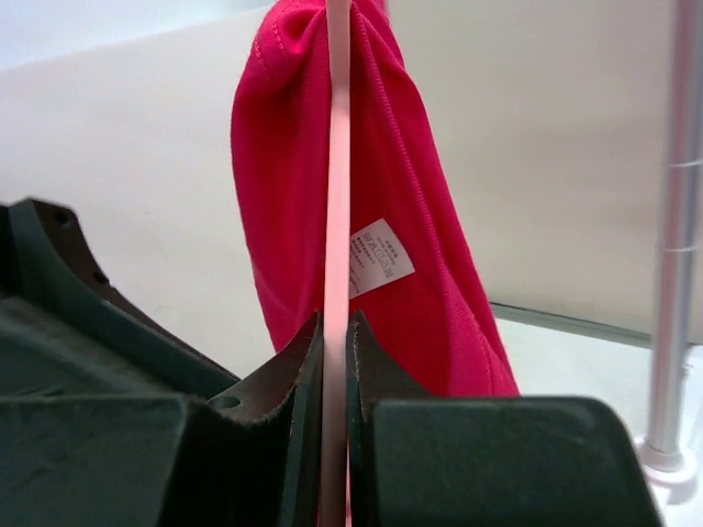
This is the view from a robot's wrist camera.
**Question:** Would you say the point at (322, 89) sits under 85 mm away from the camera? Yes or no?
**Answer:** No.

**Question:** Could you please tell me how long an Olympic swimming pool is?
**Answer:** An Olympic swimming pool is 50 metres long.

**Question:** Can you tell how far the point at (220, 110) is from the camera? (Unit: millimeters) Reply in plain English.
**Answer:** Measured from the camera, the point at (220, 110) is 655 mm away.

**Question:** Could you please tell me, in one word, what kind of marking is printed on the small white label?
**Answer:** Text

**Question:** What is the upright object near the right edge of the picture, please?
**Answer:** A shiny metal pole

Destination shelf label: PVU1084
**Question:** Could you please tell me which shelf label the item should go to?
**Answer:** The item should go to the shelf labelled PVU1084.

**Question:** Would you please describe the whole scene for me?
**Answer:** A piece of bright red fabric with a small white printed label hangs in front of a pale background. Dark gripper parts fill the lower part of the view, with a narrow pink strip running vertically through the middle. A shiny upright pole with a pale base stands on the right.

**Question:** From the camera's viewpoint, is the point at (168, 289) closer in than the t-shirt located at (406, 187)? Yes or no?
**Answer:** No.

